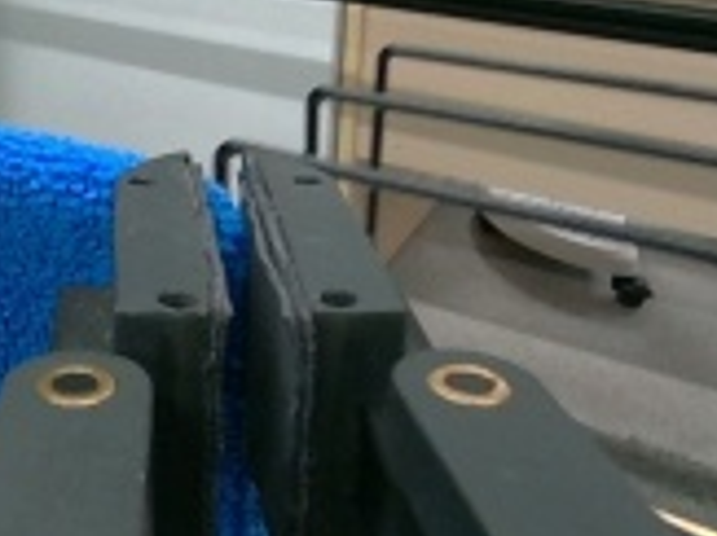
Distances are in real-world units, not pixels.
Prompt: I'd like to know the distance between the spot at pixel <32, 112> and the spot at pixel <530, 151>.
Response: ~99 centimetres

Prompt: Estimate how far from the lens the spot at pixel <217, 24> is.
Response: ~162 centimetres

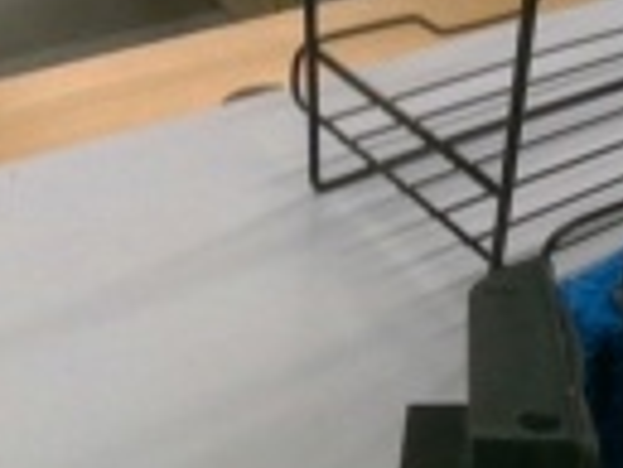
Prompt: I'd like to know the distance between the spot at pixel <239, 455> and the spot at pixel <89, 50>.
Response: ~153 centimetres

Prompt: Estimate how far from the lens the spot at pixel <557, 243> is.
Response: ~40 centimetres

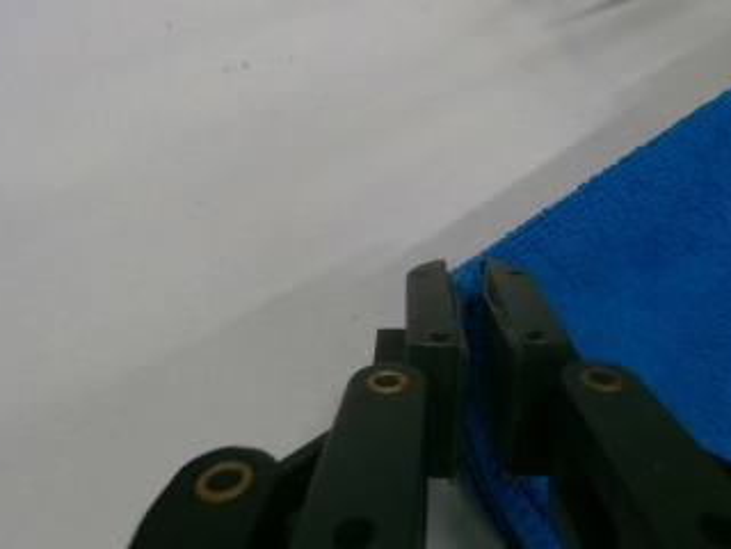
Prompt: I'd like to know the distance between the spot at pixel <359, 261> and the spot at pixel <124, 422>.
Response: ~7 centimetres

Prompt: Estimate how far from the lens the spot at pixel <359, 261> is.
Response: ~13 centimetres

